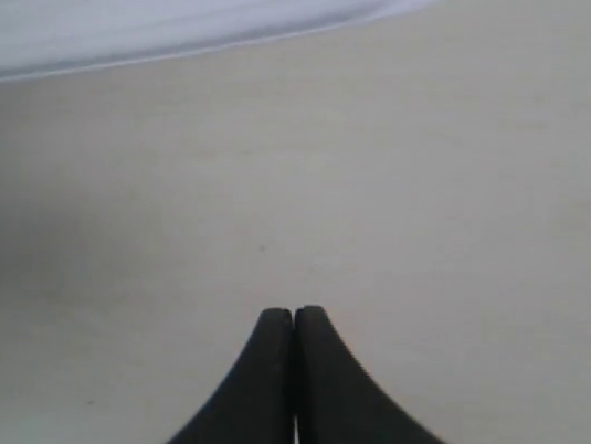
Could you estimate how far point (399, 360) is from the camera in centimetres?
Answer: 19.0 centimetres
Of the two, point (274, 356) and point (64, 172), which is closest to the camera?
Answer: point (274, 356)
Report the point-to-point distance between point (399, 360) and point (97, 357). Answer in centimetres.
Answer: 12.1 centimetres
Seen from the camera, which is farther off, point (97, 357) or point (453, 400)?
Answer: point (97, 357)
So how far away from us is point (45, 271) in this picture in centimetres?
Answer: 21.6 centimetres
Point (61, 181) is how far from the camera in centimetres?
Answer: 20.1 centimetres
How far would I have to move to get from point (453, 400) to point (64, 172) in a straight line in centimetres?
Answer: 15.9 centimetres
